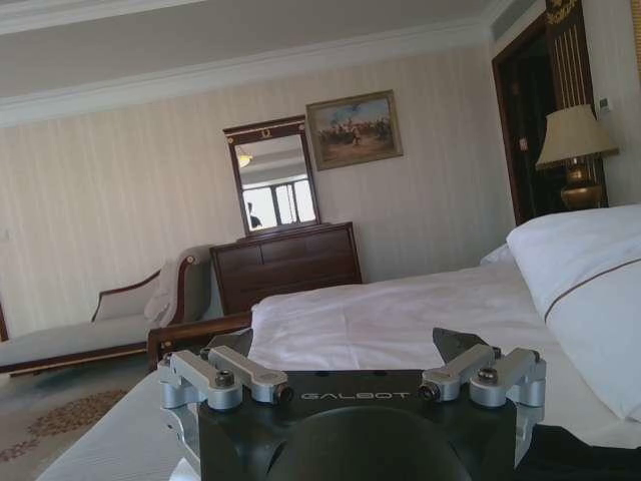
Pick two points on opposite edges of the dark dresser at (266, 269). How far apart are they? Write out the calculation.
Physical size ≈ 113.9 cm
Edges: (217, 280), (356, 251)
Size in the image = √((356 - 217)² + (280 - 251)²) = 142 px
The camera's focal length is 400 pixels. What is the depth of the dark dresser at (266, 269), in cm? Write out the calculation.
Depth = focal length × physical size / size in the image = 400 × 113.9 / 142 = 320.8 cm
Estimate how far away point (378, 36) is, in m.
3.58
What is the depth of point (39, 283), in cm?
362.1
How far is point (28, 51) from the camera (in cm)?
280.4
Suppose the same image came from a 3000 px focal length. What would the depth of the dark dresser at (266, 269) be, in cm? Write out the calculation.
Depth = focal length × physical size / size in the image = 3000 × 113.9 / 142 = 2406.3 cm
